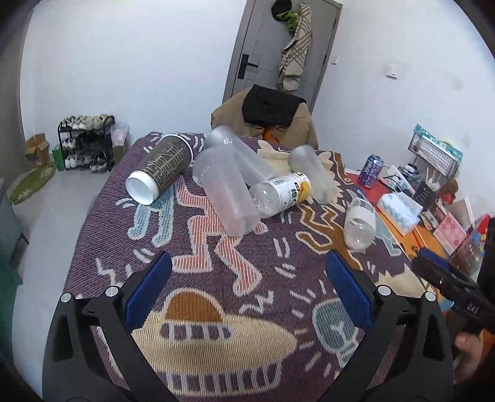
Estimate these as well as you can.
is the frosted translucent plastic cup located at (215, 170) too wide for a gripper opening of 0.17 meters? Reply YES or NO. NO.
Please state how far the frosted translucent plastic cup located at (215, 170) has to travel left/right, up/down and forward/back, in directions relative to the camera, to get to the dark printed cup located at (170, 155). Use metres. Left: 0.087 meters, up: 0.032 meters and forward: 0.008 meters.
